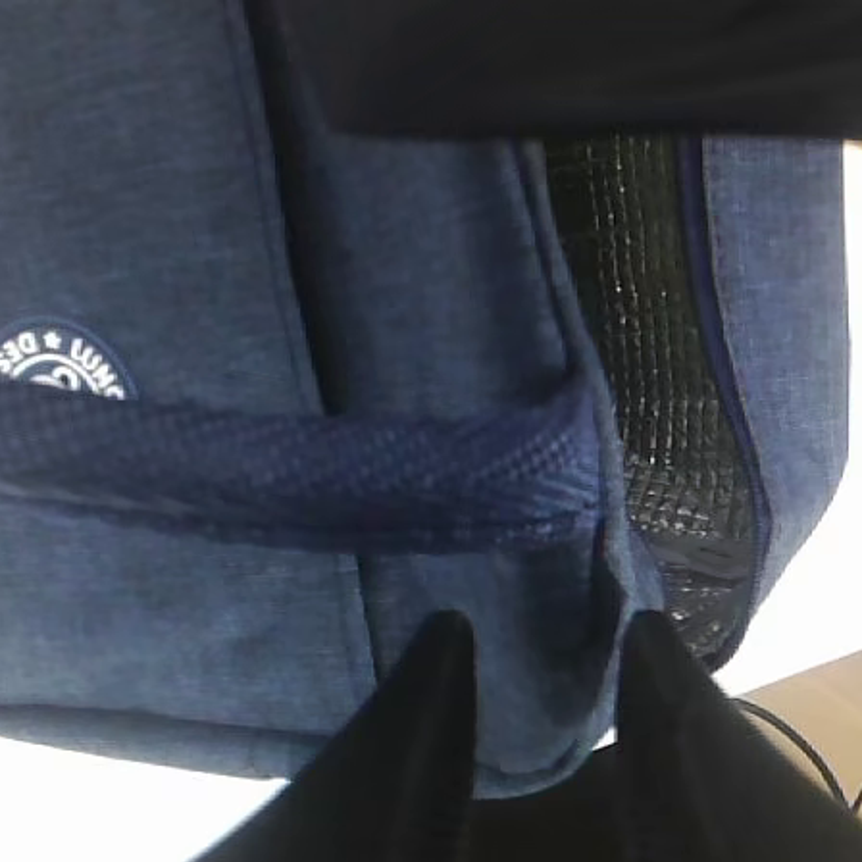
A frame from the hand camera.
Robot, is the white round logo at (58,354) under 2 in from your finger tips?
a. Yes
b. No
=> b
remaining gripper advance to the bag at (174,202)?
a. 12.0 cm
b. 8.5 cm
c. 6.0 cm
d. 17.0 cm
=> c
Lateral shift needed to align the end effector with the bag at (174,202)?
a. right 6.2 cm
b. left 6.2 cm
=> b
